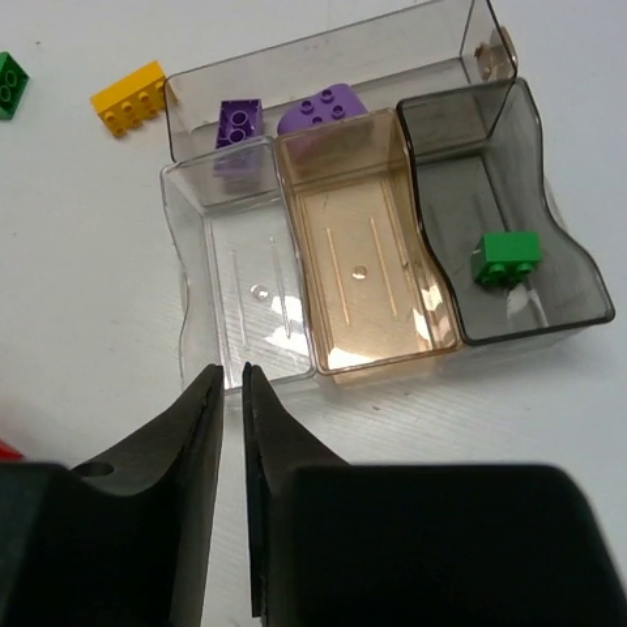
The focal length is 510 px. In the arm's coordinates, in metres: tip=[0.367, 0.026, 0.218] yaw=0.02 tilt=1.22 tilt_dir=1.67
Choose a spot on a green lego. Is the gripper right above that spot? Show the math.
Green lego: at (0, 85)
Where the gripper would land: (306, 444)
Gap right in the picture ≈ -0.264 m
Gap up in the picture ≈ 0.311 m
Picture right, in the arm's axes = (cos(yaw), sin(yaw)) = (cos(0.02), sin(0.02)) = (1.000, 0.020)
Picture up, in the arm's axes = (-sin(yaw), cos(yaw)) = (-0.020, 1.000)
Move = gap right × picture right + gap up × picture up = -0.264 × (1.000, 0.020) + 0.311 × (-0.020, 1.000) = (-0.270, 0.306) m
Goal = tip + move = (0.367, 0.026) + (-0.270, 0.306) = (0.097, 0.332) m
Distance to move = √((-0.270)² + 0.306²) = 0.408 m
Lined up (within 0.02 m)? 0.408 ≥ 0.02, so no
